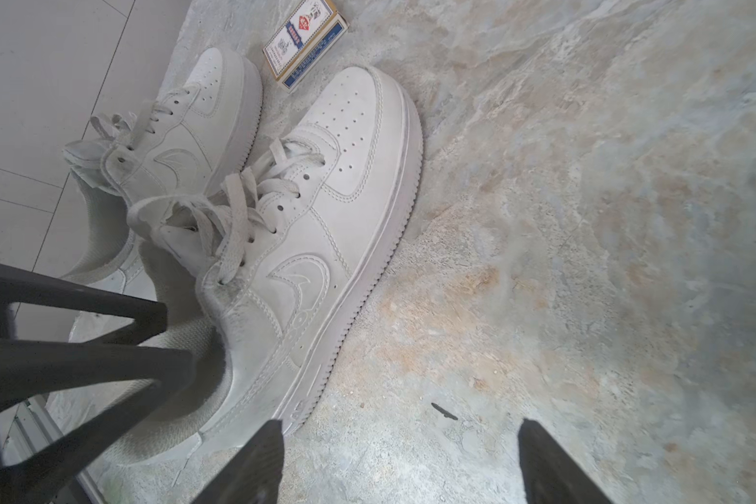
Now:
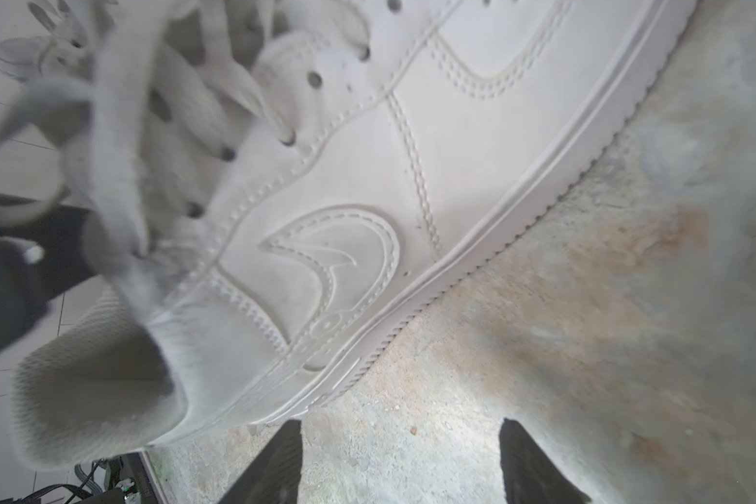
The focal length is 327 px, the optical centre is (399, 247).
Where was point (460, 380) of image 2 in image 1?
[391, 366]
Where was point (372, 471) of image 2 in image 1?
[333, 441]
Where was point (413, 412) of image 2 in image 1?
[362, 393]
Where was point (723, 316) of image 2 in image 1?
[505, 315]
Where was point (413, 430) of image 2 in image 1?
[361, 405]
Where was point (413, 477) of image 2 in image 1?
[361, 436]
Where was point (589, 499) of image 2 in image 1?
[456, 418]
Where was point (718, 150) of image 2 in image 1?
[501, 241]
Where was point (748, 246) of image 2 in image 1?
[512, 283]
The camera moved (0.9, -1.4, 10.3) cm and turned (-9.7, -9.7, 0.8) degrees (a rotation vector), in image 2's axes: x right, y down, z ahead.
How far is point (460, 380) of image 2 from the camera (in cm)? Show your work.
Same point in image 1: (391, 366)
Lens distortion: small, but non-square pixels can throw off triangulation
Estimated depth ~ 13.8 cm
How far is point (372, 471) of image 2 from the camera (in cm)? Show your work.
Same point in image 1: (333, 441)
Lens distortion: small, but non-square pixels can throw off triangulation
Estimated depth ~ 16.4 cm
